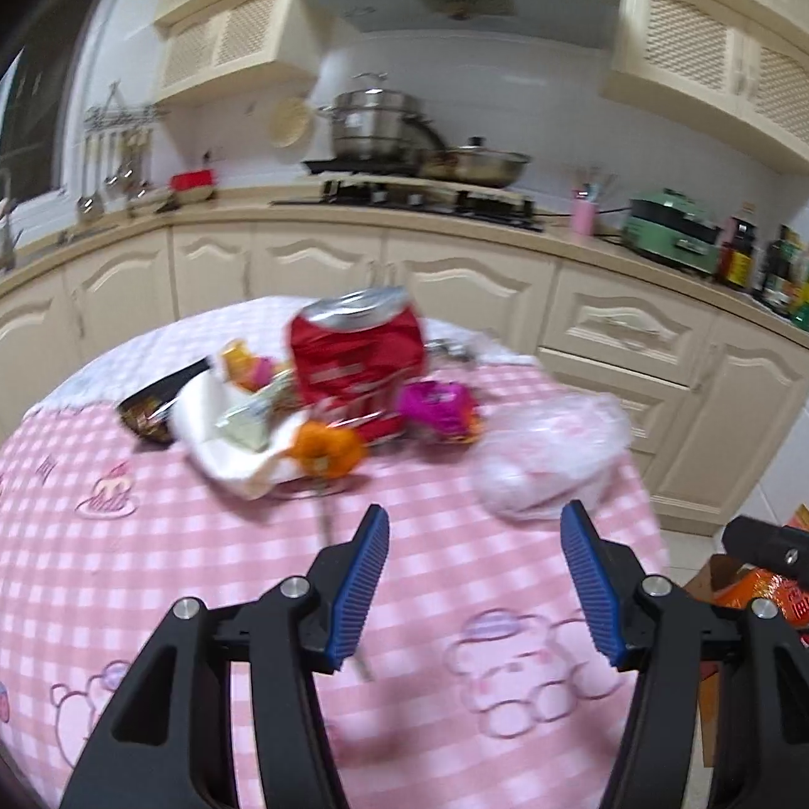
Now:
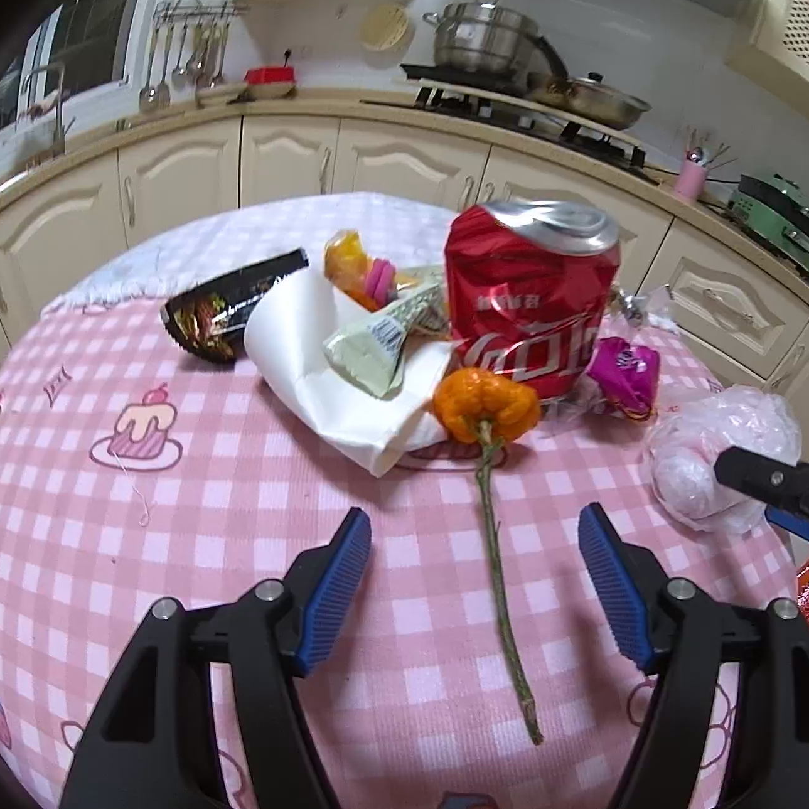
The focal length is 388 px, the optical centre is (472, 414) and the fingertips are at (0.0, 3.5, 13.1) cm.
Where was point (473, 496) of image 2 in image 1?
[323, 512]
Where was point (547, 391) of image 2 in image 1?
[379, 432]
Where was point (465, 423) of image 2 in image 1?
[309, 461]
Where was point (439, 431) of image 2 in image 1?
[297, 470]
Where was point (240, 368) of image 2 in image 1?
[174, 447]
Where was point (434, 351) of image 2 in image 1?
[296, 416]
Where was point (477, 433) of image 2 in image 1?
[313, 467]
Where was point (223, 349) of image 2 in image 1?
[161, 435]
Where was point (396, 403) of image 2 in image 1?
[265, 453]
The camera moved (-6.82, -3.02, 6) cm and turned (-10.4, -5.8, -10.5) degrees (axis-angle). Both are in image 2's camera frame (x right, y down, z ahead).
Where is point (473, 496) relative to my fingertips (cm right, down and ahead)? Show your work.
Match in image 1: (323, 512)
Lens distortion: too large to triangulate
Depth: about 15.5 cm
Right of the camera = (x - centre x) * depth / focal length = (473 - 472) * 15.5 / 388 = 0.0 cm
Down from the camera = (y - centre y) * depth / focal length = (496 - 414) * 15.5 / 388 = 3.3 cm
From the fingertips = (right, down, depth) - fingertips = (0.0, 3.3, 15.5) - (0.0, 3.5, 13.1) = (0.0, -0.2, 2.4) cm
Would the fingertips close on that exact spot? no
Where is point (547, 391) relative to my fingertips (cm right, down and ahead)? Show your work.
Match in image 1: (379, 432)
Lens distortion: small
Corrected for the turn = (379, 432) rotated by (10.4, 5.8, 10.5) degrees = (423, 348)
Parallax in x = 423 - 547 = -124 px
Pixels from centre = 423 - 472 = -49 px
Depth = (focal length * move right - pixels from centre * move ahead) / parallax = (388 * (-6.82) - (-49) * 6) / (-124) = (-2646.16 - (-294)) / (-124) = -2352.16 / (-124) = 19.0 cm
Right of the camera = (x - centre x) * depth / focal length = (547 - 472) * 19.0 / 388 = 3.7 cm
Down from the camera = (y - centre y) * depth / focal length = (391 - 414) * 19.0 / 388 = -1.1 cm
From the fingertips = (right, down, depth) - fingertips = (3.7, -1.1, 19.0) - (0.0, 3.5, 13.1) = (3.7, -4.6, 5.9) cm
Would the fingertips close on that exact spot? no
